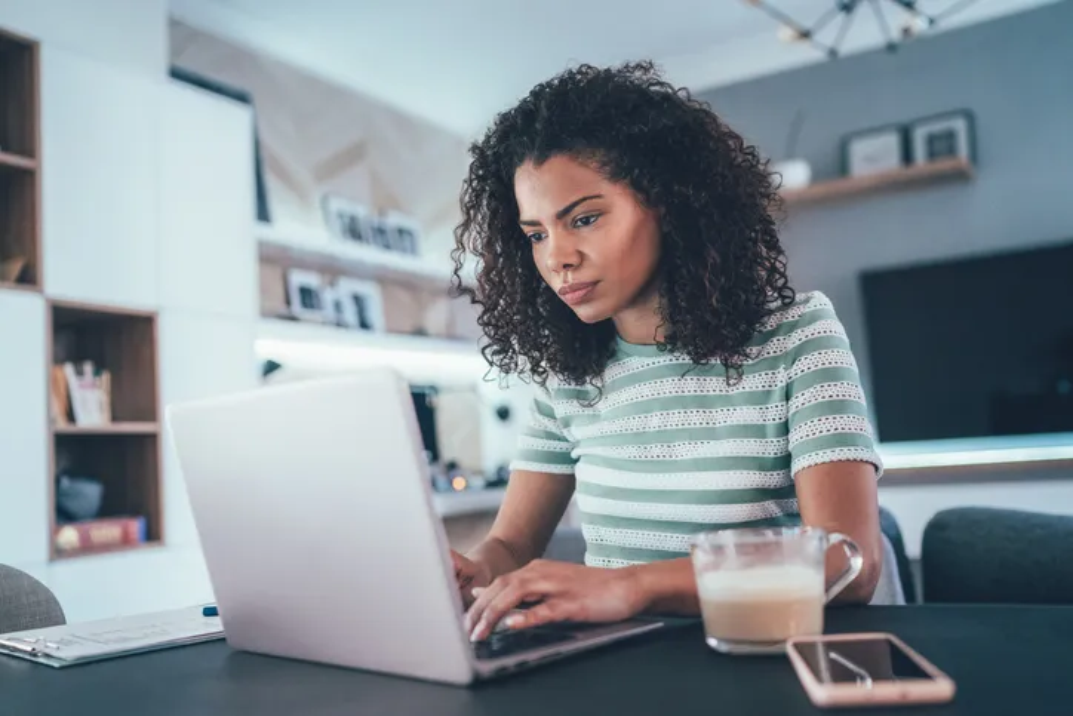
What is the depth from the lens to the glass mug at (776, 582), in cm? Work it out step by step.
Edges: (693, 566), (862, 566)
Actual size across the line of sight ≈ 12.7 cm
Size in the image = 862 - 693 = 169 px
Focal length ≈ 980 px
Distance = focal length * actual size / size in the image = 980 * 12.7 / 169 = 73.6 cm
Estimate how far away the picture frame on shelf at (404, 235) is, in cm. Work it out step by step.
Edges: (404, 216), (404, 254)
Actual size across the line of sight ≈ 17.5 cm
Size in the image = 254 - 216 = 38 px
Distance = focal length * actual size / size in the image = 980 * 17.5 / 38 = 451.3 cm
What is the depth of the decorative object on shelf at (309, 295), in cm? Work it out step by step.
Edges: (309, 270), (309, 320)
Actual size across the line of sight ≈ 20.6 cm
Size in the image = 320 - 270 = 50 px
Distance = focal length * actual size / size in the image = 980 * 20.6 / 50 = 403.8 cm
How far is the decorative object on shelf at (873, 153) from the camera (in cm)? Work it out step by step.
Edges: (842, 156), (905, 143)
Actual size across the line of sight ≈ 27.4 cm
Size in the image = sqrt((905 - 842)^2 + (156 - 143)^2) = 64 px
Distance = focal length * actual size / size in the image = 980 * 27.4 / 64 = 419.6 cm
